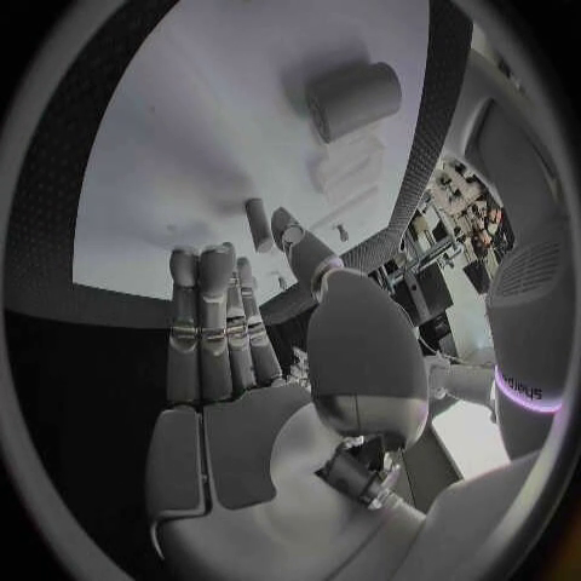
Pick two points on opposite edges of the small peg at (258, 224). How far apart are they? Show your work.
Real span ≈ 4.3 cm
Edges: (251, 198), (266, 252)
Span in the image = sqrt((266 - 251)^2 + (252 - 198)^2) = 56 px
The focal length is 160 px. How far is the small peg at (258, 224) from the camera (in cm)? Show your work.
Depth = focal length * real span / span in the image = 160 * 4.3 / 56 = 12.3 cm
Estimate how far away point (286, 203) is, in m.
0.165
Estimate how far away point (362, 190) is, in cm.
18.8
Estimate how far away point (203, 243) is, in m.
0.155
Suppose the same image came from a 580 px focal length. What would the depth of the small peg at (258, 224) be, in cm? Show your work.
Depth = focal length * real span / span in the image = 580 * 4.3 / 56 = 44.5 cm
